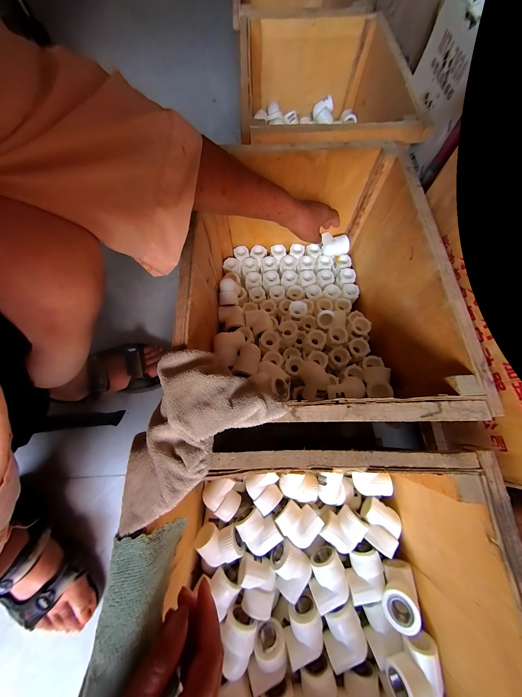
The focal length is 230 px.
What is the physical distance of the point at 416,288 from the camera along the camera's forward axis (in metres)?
0.325

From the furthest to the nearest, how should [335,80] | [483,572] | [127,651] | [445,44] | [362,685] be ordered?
[335,80] > [445,44] > [362,685] > [483,572] > [127,651]

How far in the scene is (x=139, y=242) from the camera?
0.632 feet

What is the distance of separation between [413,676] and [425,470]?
10.44 inches

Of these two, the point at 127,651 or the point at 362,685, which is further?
the point at 362,685

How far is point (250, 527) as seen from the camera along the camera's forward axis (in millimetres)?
324

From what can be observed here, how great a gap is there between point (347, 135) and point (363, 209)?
12.3 centimetres

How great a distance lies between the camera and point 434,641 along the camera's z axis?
274 millimetres

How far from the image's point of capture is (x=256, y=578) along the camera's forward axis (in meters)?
0.309

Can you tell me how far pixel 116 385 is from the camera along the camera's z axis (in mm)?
438

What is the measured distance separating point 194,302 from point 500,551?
379mm

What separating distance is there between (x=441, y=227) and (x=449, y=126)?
0.542 ft

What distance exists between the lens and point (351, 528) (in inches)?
12.66

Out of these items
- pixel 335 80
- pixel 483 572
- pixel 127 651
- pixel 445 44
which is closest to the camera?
pixel 127 651

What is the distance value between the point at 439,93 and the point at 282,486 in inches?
25.86

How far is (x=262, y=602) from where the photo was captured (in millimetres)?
299

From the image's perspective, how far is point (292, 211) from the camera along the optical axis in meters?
0.322

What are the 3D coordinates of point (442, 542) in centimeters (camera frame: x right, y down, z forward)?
(20.9, 22.3, 26.1)

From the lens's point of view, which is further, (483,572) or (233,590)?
(233,590)

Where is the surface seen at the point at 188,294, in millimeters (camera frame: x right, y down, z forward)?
(-88, -66, 276)

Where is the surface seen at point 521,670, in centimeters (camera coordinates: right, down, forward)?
(20.7, 25.5, 18.0)

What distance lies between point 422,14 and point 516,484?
2.547 feet

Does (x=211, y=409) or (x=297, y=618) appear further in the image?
(x=297, y=618)
